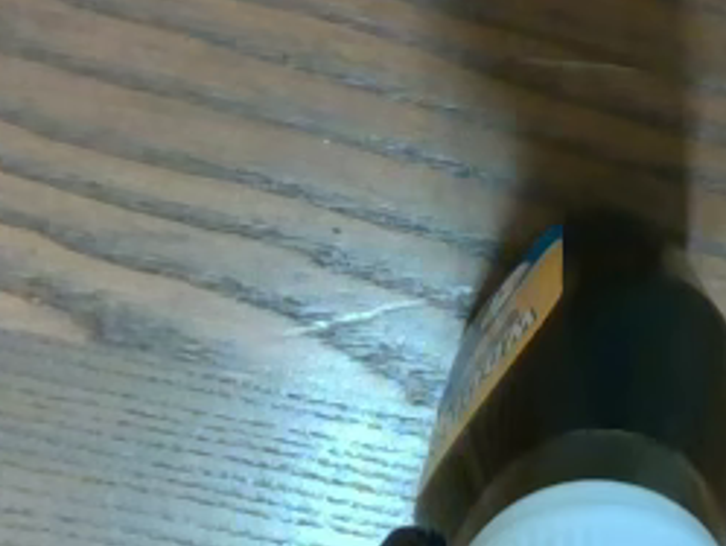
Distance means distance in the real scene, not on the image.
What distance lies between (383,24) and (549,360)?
7.9cm

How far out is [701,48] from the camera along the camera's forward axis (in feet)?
0.526

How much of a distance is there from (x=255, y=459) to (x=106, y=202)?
0.185 ft

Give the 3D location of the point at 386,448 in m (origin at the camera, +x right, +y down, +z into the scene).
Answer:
(0.005, 0.034, 0.190)

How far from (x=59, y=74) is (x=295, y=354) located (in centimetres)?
6.6

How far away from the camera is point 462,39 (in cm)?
16.8

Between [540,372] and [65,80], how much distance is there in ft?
0.362

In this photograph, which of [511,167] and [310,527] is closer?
[511,167]

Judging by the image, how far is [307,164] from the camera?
17.9 centimetres

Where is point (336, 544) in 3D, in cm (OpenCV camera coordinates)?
(-0.4, 5.4, 19.8)

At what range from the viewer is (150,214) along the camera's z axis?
18.6 centimetres

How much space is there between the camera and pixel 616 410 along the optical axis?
104mm

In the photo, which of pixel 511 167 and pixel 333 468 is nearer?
pixel 511 167

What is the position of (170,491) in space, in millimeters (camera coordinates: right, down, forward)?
(-36, 43, 201)

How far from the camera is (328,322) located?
18.6 centimetres

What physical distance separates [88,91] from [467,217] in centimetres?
7.1

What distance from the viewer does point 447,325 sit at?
18.2 centimetres

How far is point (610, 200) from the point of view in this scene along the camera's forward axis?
0.170 m

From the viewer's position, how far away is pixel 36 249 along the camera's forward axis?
19.2cm

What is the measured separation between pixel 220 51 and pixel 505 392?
0.091m
